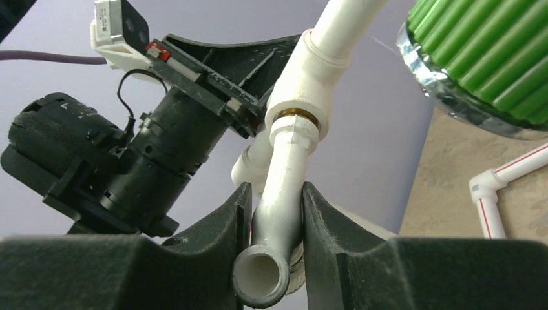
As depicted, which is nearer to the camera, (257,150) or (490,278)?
(490,278)

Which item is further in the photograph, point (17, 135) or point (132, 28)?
point (132, 28)

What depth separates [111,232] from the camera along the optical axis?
0.218 meters

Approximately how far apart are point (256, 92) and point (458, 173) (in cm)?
48.3

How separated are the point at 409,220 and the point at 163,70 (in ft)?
1.892

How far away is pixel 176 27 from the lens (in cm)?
62.8

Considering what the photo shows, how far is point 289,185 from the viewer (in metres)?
0.131

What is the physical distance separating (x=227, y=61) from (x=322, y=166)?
0.449 metres

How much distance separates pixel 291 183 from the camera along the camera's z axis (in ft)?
0.434

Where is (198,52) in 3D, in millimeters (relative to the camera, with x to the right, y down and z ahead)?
(-65, -86, 225)

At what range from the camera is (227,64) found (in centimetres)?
22.9

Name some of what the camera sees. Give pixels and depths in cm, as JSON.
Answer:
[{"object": "white tee", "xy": [304, 90], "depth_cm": 15.5}, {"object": "white faucet", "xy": [285, 181], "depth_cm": 13.2}]

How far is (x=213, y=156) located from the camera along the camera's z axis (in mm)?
586

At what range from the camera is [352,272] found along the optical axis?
0.048 meters

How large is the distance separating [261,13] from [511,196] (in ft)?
2.054

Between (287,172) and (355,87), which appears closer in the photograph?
(287,172)

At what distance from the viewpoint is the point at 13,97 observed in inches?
20.89

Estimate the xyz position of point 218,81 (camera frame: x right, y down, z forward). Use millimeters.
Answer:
(-46, -60, 213)
